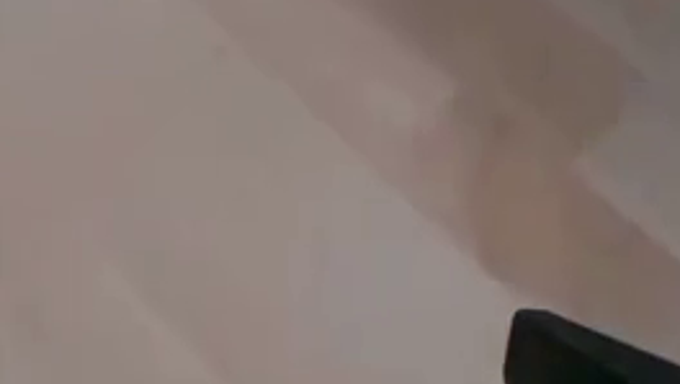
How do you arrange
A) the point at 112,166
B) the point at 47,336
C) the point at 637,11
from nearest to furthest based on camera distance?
the point at 47,336 < the point at 112,166 < the point at 637,11

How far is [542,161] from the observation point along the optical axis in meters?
0.322

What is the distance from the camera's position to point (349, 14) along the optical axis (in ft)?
1.130

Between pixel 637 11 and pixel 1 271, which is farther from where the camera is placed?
pixel 637 11

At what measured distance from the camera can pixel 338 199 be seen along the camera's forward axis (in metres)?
0.314

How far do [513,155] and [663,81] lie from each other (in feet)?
0.203

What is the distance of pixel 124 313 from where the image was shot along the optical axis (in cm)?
29.5

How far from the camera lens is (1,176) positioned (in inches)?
12.38

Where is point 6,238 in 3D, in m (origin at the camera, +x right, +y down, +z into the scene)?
(-0.128, 0.018, 0.305)

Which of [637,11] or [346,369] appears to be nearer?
[346,369]

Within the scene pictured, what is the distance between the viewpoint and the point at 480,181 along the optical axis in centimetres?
31.8

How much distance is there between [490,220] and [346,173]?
53 millimetres

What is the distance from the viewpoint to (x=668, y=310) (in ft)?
0.993

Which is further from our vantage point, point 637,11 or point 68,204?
point 637,11

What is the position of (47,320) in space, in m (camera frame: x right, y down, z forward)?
(-0.107, 0.047, 0.293)

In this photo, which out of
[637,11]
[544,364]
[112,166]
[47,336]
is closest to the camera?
[544,364]

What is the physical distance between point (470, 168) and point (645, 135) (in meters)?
0.063

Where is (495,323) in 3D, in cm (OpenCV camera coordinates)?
(5.1, 4.5, 29.9)

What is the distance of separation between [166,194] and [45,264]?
5.3 cm

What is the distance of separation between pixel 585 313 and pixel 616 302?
1.1 centimetres

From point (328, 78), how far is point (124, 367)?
0.135 m

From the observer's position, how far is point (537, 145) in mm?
324

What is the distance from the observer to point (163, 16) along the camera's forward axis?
0.343 metres
